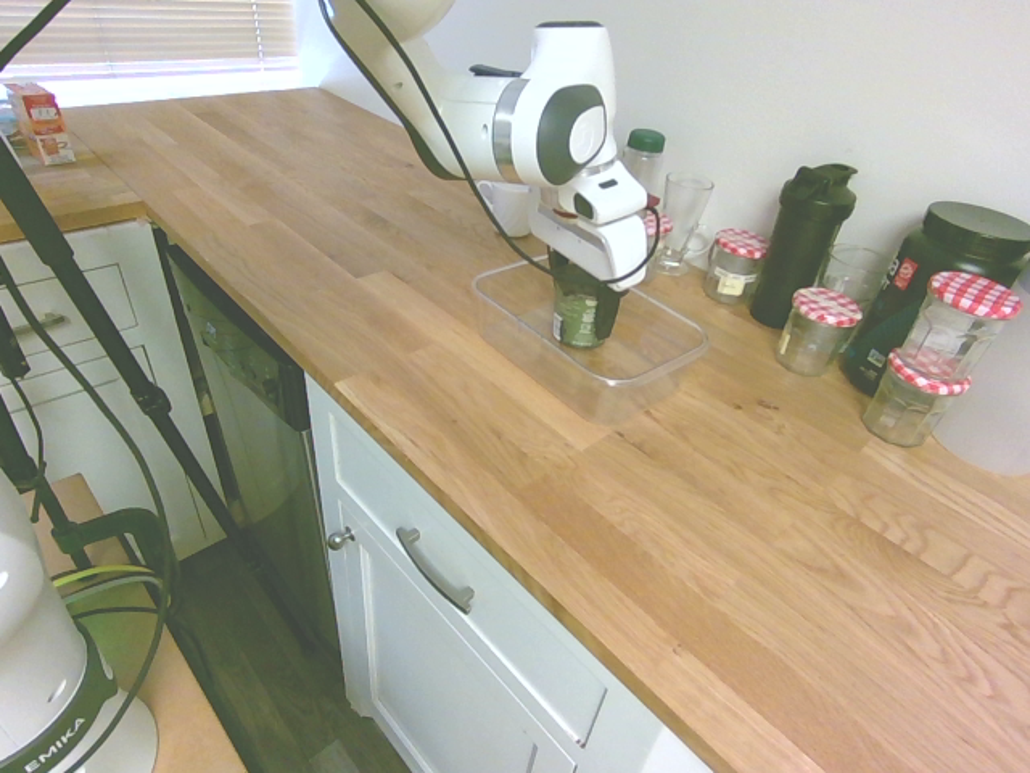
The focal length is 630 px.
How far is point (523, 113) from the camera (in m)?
0.546
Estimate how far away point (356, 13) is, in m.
0.400
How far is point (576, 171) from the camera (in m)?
0.580
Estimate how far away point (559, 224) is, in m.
0.746
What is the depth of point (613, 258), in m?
0.658
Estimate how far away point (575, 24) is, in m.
0.574
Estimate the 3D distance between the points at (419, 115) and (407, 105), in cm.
1.8
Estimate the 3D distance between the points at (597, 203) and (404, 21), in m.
0.288
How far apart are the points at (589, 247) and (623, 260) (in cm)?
5.6
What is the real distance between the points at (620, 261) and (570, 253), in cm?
10.3
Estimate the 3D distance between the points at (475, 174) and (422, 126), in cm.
6.6
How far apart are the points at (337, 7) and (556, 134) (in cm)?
20.5
